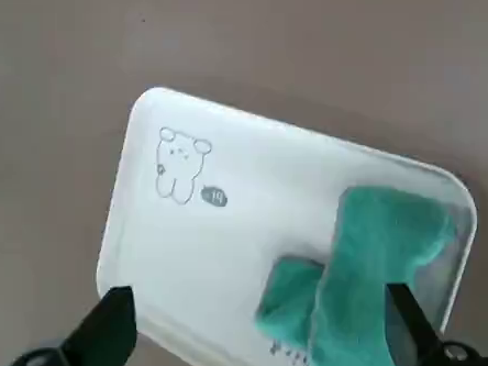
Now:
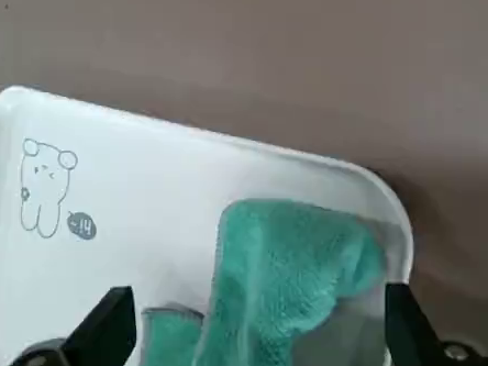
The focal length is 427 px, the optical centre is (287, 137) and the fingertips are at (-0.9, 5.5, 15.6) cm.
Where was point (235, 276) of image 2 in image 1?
[353, 236]
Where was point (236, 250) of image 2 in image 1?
[353, 219]
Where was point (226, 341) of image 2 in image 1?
[349, 277]
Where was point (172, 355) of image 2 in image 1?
[294, 288]
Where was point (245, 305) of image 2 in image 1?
[363, 255]
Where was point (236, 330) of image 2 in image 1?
[357, 270]
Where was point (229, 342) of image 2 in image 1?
[351, 278]
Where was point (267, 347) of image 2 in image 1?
[384, 281]
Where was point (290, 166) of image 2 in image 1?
[389, 164]
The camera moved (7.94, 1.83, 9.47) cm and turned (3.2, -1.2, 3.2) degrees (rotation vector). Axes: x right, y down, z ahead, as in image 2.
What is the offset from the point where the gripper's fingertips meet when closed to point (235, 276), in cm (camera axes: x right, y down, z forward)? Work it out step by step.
Match in image 1: (353, 236)
Lens distortion: small
Corrected for the turn = (353, 236) rotated by (-3.2, 1.2, -3.2) degrees = (369, 258)
Shift in x = 369 - 235 = 134 px
Pixels from centre = 369 - 287 = 82 px
Depth = (focal length * move right - pixels from centre * move ahead) / shift = (427 * 7.94 - 82 * 9.47) / 134 = (3390.38 - 776.54) / 134 = 2613.84 / 134 = 19.5 cm
Right of the camera = (x - centre x) * depth / focal length = (235 - 287) * 19.5 / 427 = -2.4 cm
Down from the camera = (y - centre y) * depth / focal length = (276 - 137) * 19.5 / 427 = 6.3 cm
Offset = (right, down, depth) - fingertips = (-2.4, 6.3, 19.5) - (-0.9, 5.5, 15.6) = (-1.5, 0.8, 3.9) cm
Between the fingers? no
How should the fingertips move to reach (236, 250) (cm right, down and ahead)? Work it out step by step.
Match in image 1: (353, 219)
Lens distortion: small
Corrected for the turn = (353, 219) rotated by (-3.2, 1.2, -3.2) degrees = (368, 240)
Shift in x = 368 - 236 = 132 px
Pixels from centre = 368 - 287 = 81 px
Depth = (focal length * move right - pixels from centre * move ahead) / shift = (427 * 7.94 - 81 * 9.47) / 132 = (3390.38 - 767.07) / 132 = 2623.31 / 132 = 19.9 cm
Right of the camera = (x - centre x) * depth / focal length = (236 - 287) * 19.9 / 427 = -2.4 cm
Down from the camera = (y - centre y) * depth / focal length = (250 - 137) * 19.9 / 427 = 5.3 cm
Offset = (right, down, depth) - fingertips = (-2.4, 5.3, 19.9) - (-0.9, 5.5, 15.6) = (-1.5, -0.2, 4.3) cm
Between the fingers? no
